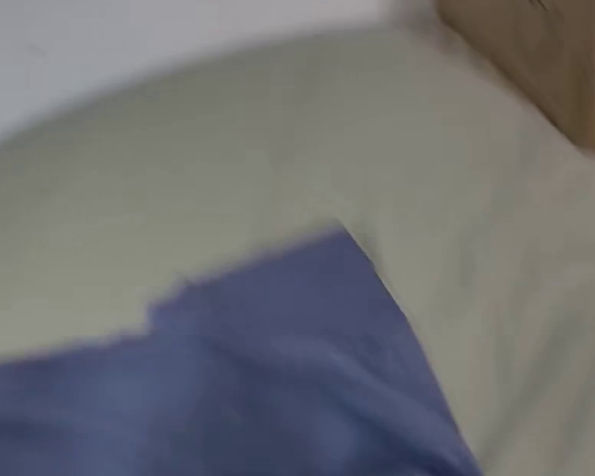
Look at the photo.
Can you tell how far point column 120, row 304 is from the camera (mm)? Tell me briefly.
Seen from the camera, point column 120, row 304 lies at a depth of 414 mm.

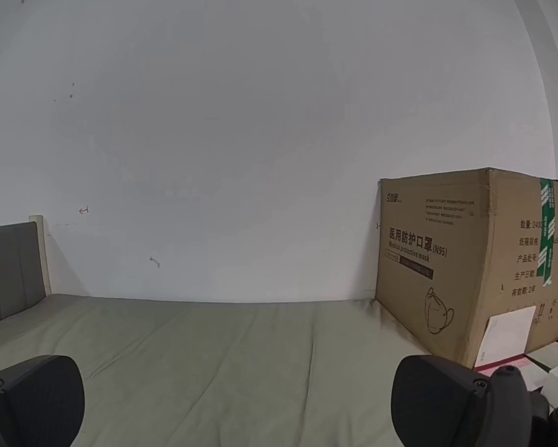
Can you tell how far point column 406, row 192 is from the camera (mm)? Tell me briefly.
Seen from the camera, point column 406, row 192 lies at a depth of 901 mm.

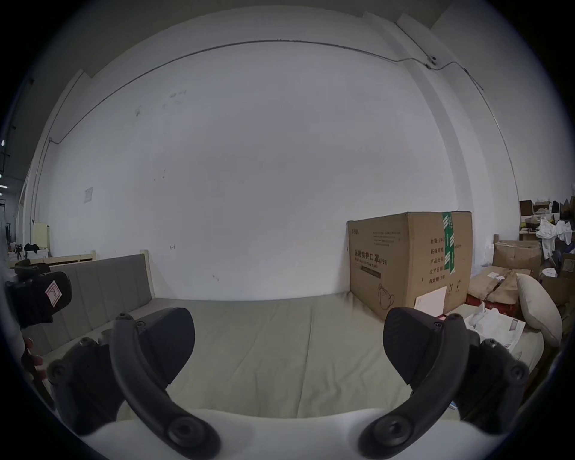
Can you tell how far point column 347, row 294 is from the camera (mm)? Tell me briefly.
Seen from the camera, point column 347, row 294 lies at a depth of 1049 mm.

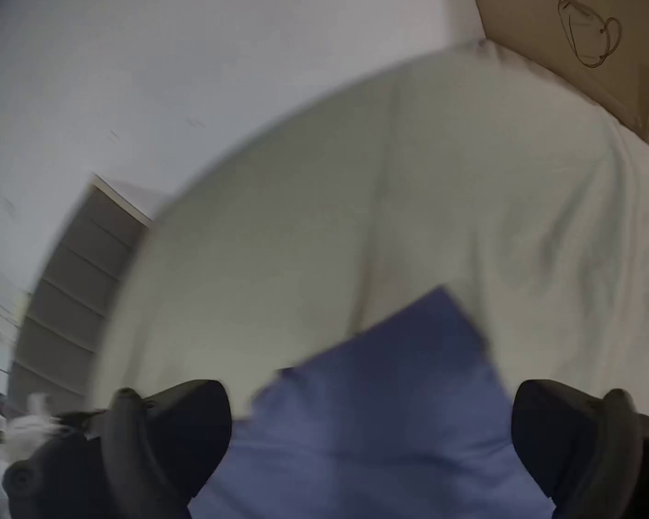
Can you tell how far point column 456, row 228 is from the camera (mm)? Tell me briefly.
Seen from the camera, point column 456, row 228 lies at a depth of 225 mm.

